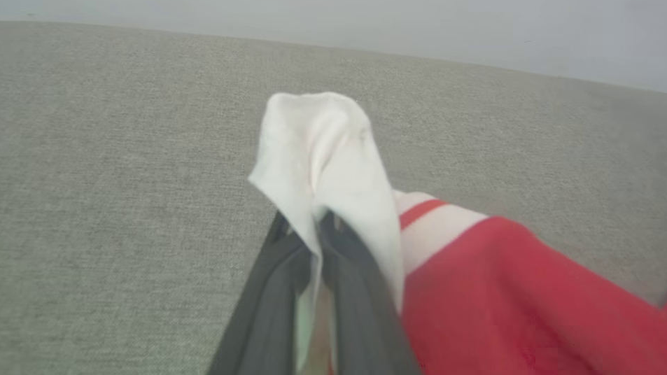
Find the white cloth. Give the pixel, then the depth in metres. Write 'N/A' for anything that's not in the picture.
<327, 159>, 0.093 m
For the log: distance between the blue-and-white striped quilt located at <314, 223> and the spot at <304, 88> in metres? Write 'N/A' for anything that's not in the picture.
N/A
